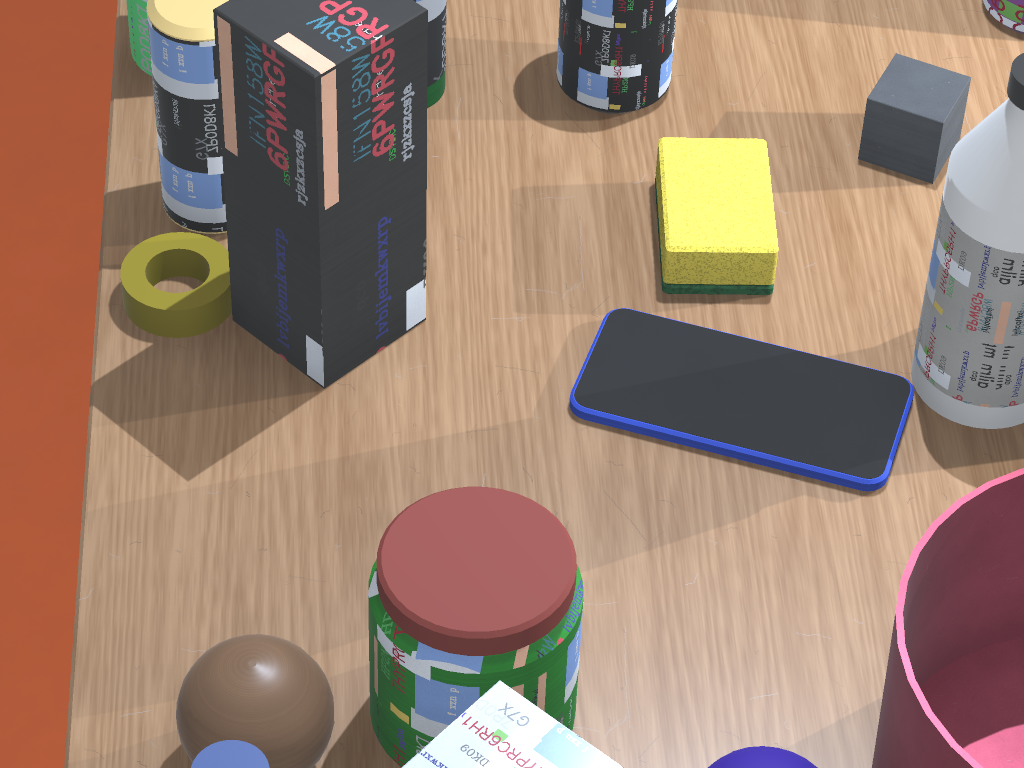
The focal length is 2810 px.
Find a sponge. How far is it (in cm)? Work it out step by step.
Location: (715, 216)
Endpoints: (657, 216), (774, 216)
Size in pixels = 774 − 657 = 117 px
True size ≈ 5.9 cm
Distance = focal length × true size / size in pixels = 2810 × 5.9 / 117 = 141.7 cm
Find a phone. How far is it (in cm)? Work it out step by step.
Location: (743, 399)
Endpoints: (586, 357), (900, 438)
Size in pixels = √((900 − 586)² + (438 − 357)²) = 324 px
True size ≈ 15.8 cm
Distance = focal length × true size / size in pixels = 2810 × 15.8 / 324 = 137.0 cm
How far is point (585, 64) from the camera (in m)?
1.490
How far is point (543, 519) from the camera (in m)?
1.168
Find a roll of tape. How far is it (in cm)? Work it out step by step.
Location: (182, 306)
Endpoints: (122, 288), (229, 281)
Size in pixels = √((229 − 122)² + (288 − 281)²) = 107 px
True size ≈ 5.2 cm
Distance = focal length × true size / size in pixels = 2810 × 5.2 / 107 = 136.6 cm
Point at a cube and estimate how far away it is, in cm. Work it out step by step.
Location: (914, 118)
Endpoints: (895, 171), (931, 64)
Size in pixels = √((931 − 895)² + (171 − 64)²) = 113 px
True size ≈ 5.9 cm
Distance = focal length × true size / size in pixels = 2810 × 5.9 / 113 = 146.7 cm
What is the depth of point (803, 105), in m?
1.525
